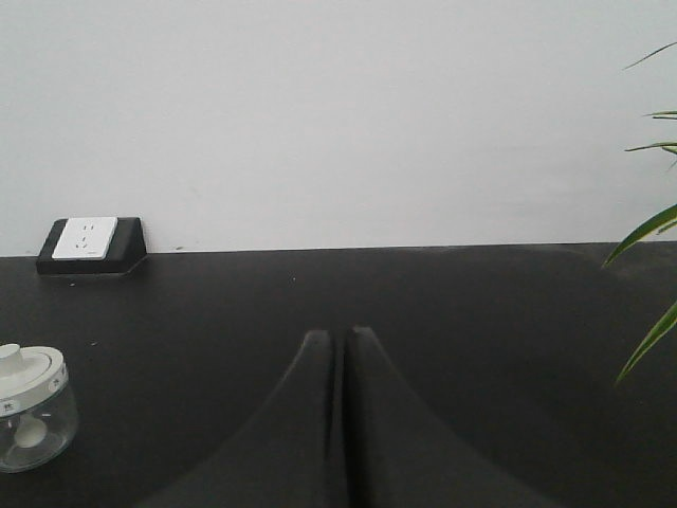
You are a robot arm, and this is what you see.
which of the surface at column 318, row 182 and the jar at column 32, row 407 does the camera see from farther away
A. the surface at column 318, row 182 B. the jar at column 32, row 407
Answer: A.
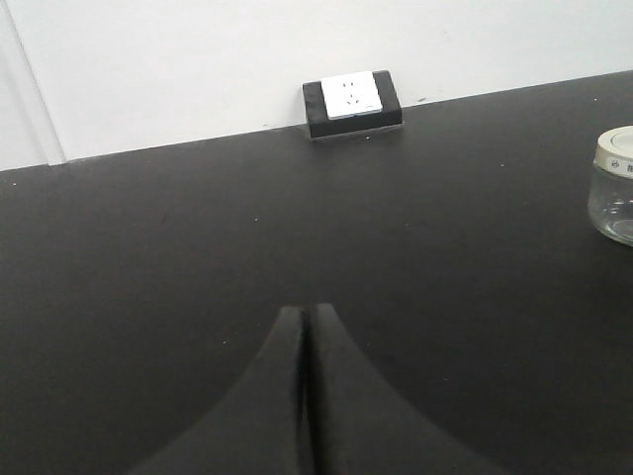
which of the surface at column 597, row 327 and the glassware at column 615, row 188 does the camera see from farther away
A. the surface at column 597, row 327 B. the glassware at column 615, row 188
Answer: B.
